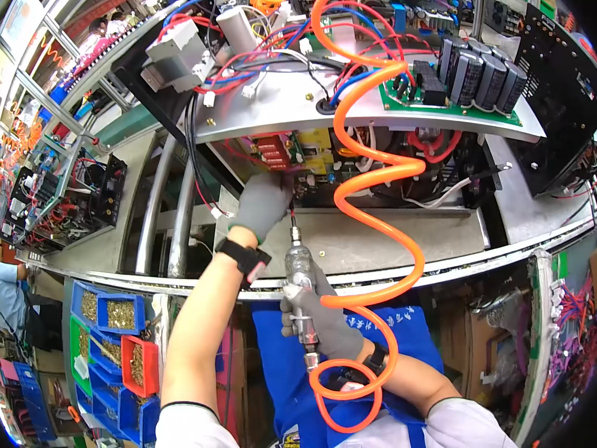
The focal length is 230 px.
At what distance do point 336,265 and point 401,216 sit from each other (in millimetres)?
170

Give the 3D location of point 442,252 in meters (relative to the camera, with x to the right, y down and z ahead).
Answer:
(0.284, 0.058, 0.388)

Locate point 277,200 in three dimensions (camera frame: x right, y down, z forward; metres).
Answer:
(-0.030, -0.034, 0.329)

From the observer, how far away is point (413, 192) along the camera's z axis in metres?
0.396

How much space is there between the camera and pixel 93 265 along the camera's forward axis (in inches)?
22.55

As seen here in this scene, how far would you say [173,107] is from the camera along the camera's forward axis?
25.8 centimetres

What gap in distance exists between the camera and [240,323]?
2.561ft

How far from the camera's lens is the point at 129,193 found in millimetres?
659

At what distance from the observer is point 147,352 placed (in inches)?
13.85

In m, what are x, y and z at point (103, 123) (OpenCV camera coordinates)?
(-1.281, -0.658, 0.999)

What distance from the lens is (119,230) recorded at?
60.8 cm

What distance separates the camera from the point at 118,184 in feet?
2.085

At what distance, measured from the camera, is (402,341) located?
0.410 m

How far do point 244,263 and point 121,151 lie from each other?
3.000 ft

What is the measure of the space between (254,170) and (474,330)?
904 mm
